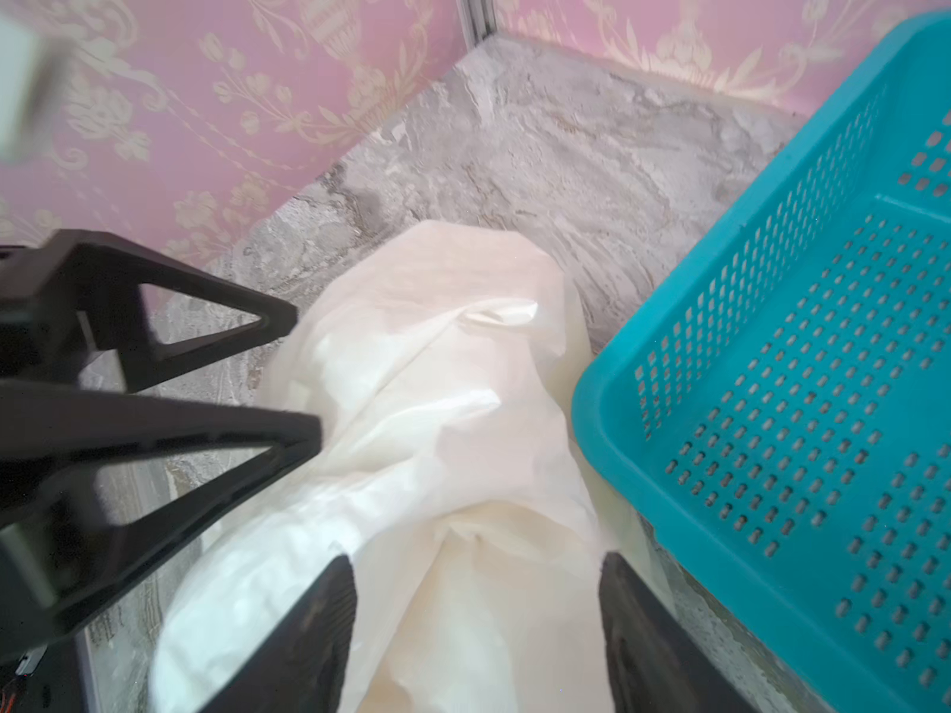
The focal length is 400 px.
Right or left: which way to slide the gripper toward the teal perforated basket at (x=857, y=370)?
Answer:
right
Camera frame question: should the TCP go up or down to point at the bag at (x=442, y=382)?
Answer:
up
How much more forward travel do the fingers need to be level with the teal perforated basket at (x=857, y=370)? Roughly is fine.
Answer:
0.16 m
Left/right offset of the bag at (x=442, y=382) with respect to the end effector? Roughly is fine.
Answer:
left 0.01 m
